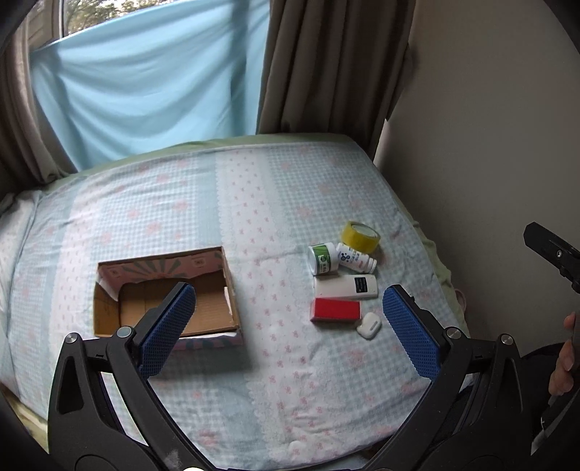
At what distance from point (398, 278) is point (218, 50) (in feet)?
3.46

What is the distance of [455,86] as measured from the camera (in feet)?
1.60

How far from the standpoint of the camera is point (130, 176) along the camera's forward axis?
0.65 metres

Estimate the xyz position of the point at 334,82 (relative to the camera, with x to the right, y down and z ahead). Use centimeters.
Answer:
(18.2, -57.1, 77.3)

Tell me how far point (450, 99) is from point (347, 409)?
0.93m

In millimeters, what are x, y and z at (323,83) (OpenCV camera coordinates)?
(136, -558, 766)

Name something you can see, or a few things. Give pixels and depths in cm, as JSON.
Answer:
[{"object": "white remote", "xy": [346, 286], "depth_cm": 48.8}, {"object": "white earbud case", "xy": [369, 326], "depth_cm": 43.0}, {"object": "bed", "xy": [253, 189], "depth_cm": 66.5}, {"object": "white bottle", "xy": [356, 258], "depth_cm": 50.7}, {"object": "yellow tape roll", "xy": [359, 237], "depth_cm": 51.6}, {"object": "red box", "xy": [336, 311], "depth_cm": 43.2}]

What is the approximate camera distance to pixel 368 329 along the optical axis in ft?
1.40

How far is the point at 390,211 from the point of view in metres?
0.66

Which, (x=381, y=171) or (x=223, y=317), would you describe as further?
(x=381, y=171)

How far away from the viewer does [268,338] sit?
418 millimetres

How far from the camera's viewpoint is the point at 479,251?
1.742 feet

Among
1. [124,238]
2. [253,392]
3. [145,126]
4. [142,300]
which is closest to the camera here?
[253,392]

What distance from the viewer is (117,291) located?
397mm

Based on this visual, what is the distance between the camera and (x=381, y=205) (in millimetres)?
670

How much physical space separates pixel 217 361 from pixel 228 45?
1.07 m

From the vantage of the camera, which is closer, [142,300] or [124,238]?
[142,300]

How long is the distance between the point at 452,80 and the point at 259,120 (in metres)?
0.78
